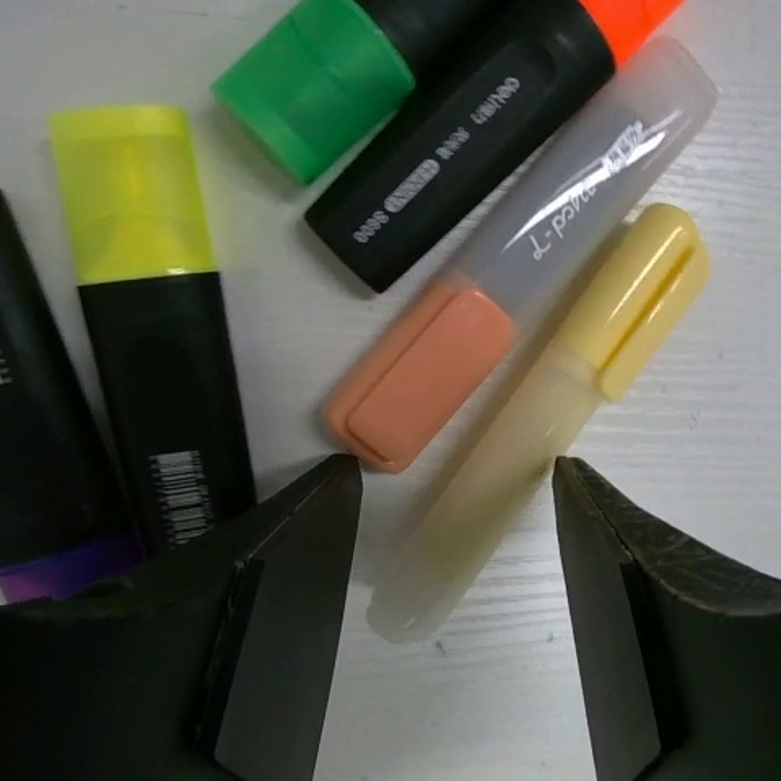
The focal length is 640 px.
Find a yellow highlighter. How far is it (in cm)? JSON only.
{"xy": [650, 280], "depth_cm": 14.6}
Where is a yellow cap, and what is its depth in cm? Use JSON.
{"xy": [126, 163], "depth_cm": 12.1}
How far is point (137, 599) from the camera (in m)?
0.068
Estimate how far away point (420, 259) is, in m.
0.148
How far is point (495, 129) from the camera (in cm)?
13.4
